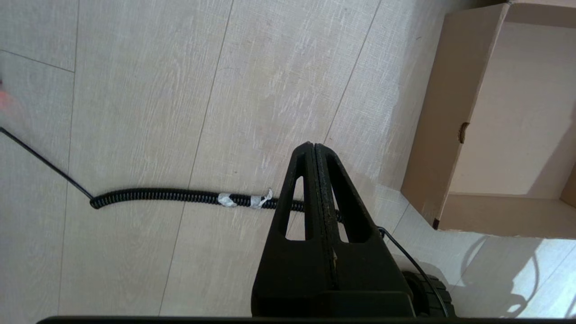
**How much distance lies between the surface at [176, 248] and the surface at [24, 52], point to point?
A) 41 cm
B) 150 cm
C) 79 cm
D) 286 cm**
A

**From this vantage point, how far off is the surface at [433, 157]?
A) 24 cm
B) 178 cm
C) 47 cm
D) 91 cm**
C

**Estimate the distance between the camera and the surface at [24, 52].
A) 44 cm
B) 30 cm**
A

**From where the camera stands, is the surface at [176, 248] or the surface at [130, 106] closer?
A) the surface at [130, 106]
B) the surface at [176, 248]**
A

